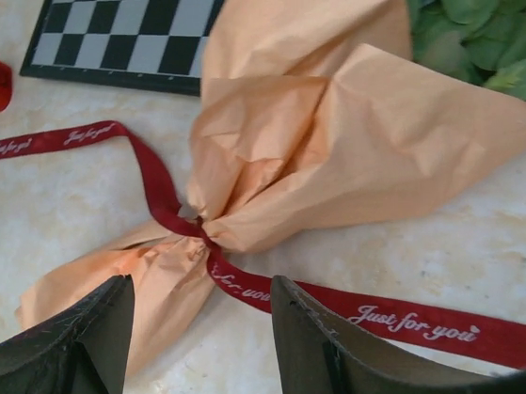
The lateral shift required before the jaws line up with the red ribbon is 17 cm right.
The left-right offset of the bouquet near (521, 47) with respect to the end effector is 17 cm right.
